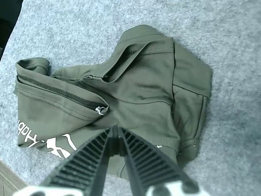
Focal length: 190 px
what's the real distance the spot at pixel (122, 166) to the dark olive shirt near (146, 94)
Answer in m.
0.089m.
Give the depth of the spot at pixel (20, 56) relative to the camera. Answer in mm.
339mm.
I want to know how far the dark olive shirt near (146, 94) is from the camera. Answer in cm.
23.3cm.
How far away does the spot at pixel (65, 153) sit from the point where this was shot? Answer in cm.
24.7cm.
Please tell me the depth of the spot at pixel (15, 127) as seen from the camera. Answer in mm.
318mm.
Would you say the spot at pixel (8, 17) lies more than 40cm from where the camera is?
Yes.
